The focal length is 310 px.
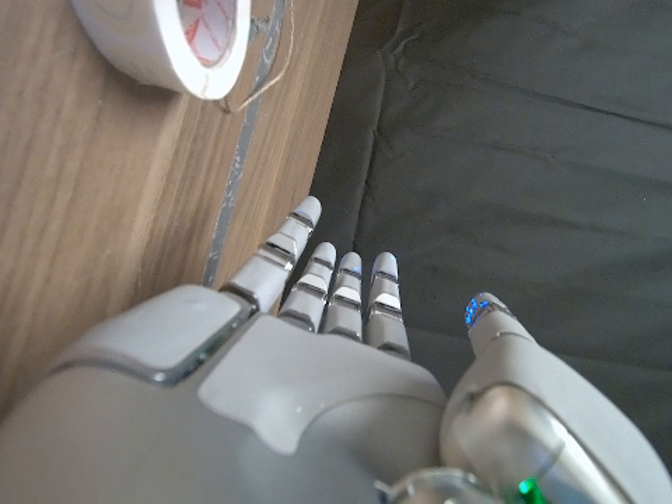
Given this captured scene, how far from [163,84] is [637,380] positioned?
0.695m

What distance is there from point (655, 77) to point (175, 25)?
70.1 cm

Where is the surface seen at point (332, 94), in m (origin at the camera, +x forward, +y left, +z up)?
(0.500, 0.002, 0.228)

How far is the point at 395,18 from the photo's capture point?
0.506m

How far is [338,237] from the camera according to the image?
0.498 meters

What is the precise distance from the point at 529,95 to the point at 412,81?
0.191 m

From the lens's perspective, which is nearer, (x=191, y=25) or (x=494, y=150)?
(x=191, y=25)

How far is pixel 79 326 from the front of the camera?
13.9 cm

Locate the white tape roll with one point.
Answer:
[170, 39]

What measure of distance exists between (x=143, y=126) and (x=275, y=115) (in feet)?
0.525

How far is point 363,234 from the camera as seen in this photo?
1.627 ft

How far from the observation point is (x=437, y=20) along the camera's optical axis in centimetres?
50.0

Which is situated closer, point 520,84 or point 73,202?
point 73,202

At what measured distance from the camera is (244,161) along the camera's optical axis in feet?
0.830

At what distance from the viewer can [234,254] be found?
10.89 inches

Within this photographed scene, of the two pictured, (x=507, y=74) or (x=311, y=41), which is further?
(x=507, y=74)

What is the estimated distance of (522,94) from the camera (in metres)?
0.482

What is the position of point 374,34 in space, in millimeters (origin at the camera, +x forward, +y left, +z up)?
(507, -65, 322)
